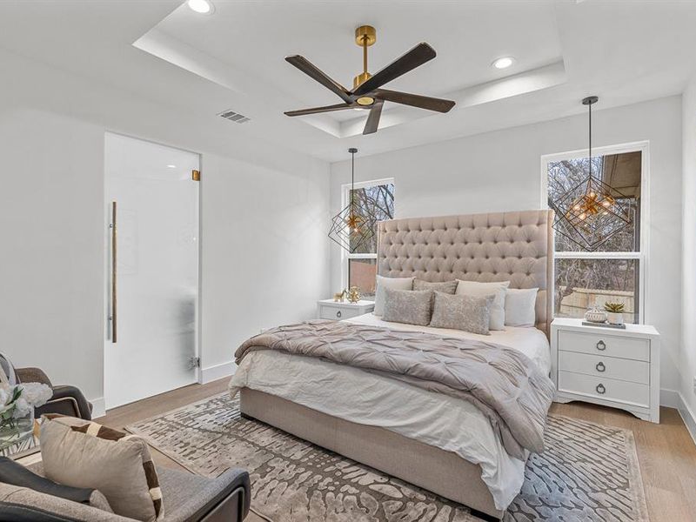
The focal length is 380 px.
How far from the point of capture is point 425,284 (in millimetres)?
3992

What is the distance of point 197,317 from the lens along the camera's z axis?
3.86 m

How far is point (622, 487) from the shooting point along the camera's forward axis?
6.89 ft

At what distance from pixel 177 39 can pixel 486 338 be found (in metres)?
3.24

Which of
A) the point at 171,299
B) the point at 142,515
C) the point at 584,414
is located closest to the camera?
the point at 142,515

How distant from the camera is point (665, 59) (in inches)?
102

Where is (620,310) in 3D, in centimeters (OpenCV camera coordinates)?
(237, 43, 326)

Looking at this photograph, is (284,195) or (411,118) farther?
(284,195)

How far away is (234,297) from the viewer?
4.18 metres

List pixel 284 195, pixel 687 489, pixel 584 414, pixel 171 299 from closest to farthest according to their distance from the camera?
pixel 687 489 → pixel 584 414 → pixel 171 299 → pixel 284 195

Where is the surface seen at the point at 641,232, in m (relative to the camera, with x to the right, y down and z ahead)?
(2.67, -0.26, 3.42)

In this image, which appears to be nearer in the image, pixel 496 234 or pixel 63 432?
pixel 63 432

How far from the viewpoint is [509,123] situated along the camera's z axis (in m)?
3.86

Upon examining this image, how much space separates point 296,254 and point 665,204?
3860 mm

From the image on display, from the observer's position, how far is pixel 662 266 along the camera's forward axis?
3261mm

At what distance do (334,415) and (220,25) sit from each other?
268 centimetres

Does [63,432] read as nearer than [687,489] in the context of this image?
Yes

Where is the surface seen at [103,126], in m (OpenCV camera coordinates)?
(-1.99, -1.10, 3.09)

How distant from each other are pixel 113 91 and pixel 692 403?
5.08m

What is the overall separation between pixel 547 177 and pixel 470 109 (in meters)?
1.13

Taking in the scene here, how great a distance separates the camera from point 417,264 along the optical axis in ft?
14.5

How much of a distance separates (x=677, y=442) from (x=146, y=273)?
171 inches

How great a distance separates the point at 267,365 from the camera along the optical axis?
277 centimetres
